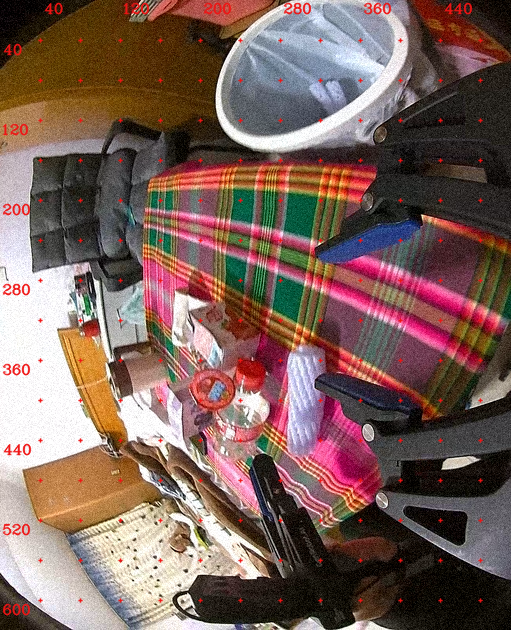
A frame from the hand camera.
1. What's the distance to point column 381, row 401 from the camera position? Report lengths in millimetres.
72 mm.
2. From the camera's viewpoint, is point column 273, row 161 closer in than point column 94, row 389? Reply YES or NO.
YES.
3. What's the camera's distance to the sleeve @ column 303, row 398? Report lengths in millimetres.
196 mm.
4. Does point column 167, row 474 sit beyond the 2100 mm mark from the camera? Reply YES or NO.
NO.
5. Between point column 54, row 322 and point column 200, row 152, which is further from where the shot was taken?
Point column 54, row 322.
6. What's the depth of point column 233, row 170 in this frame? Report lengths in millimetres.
230 mm.
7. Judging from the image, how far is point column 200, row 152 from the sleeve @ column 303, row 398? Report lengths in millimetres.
819 mm.
